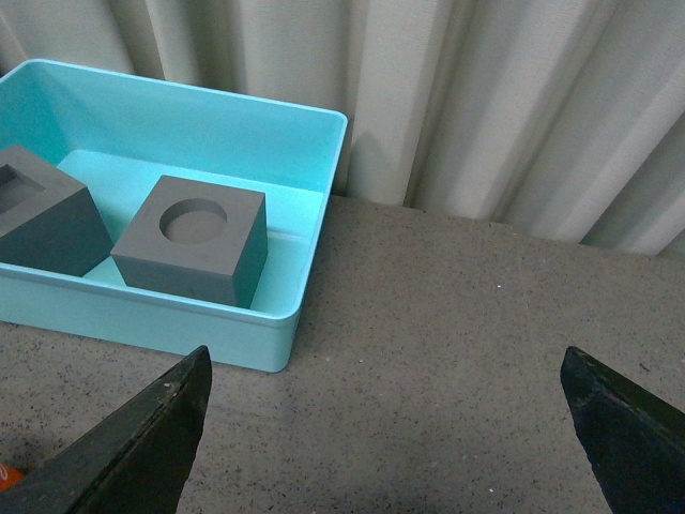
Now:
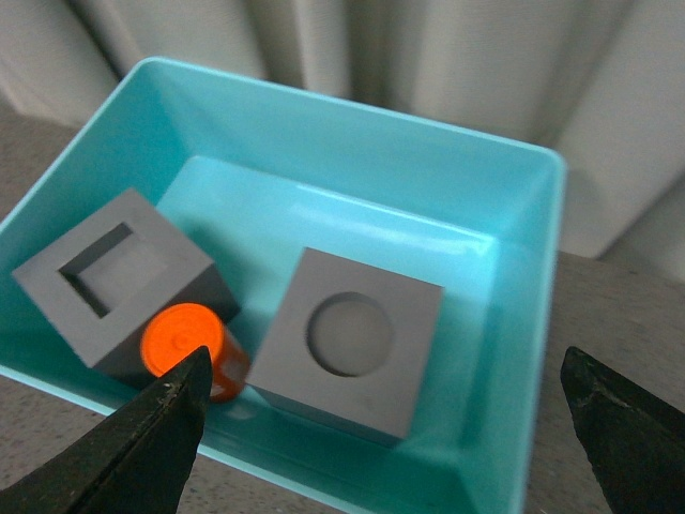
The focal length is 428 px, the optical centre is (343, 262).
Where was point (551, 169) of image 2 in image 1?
[340, 126]
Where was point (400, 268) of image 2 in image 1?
hidden
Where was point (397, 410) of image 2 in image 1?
[227, 260]
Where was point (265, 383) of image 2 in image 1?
[123, 251]
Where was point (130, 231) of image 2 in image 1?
[13, 175]
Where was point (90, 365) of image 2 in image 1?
out of view
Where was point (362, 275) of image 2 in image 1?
[204, 188]
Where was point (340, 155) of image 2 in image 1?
[197, 134]
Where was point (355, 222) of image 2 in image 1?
hidden
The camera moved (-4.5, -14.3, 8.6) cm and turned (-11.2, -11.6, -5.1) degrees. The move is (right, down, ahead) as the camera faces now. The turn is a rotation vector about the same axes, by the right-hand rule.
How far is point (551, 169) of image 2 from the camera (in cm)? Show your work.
Same point in image 1: (340, 126)
Lens distortion: small
Without the rotation = (340, 126) rotated by (11.2, 11.6, 5.1) degrees = (449, 26)
Disparity in y = 26 - 169 = -143 px
Pixels from centre = 26 - 262 = -236 px
Depth = (focal length * move down - pixels from centre * move ahead) / disparity = (428 * (-14.3) - (-236) * 8.6) / (-143) = (-6120.4 - (-2029.6)) / (-143) = -4090.8 / (-143) = 28.6 cm
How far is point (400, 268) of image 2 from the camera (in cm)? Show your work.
Same point in image 1: hidden, so can't triangulate
Depth: about 34.6 cm
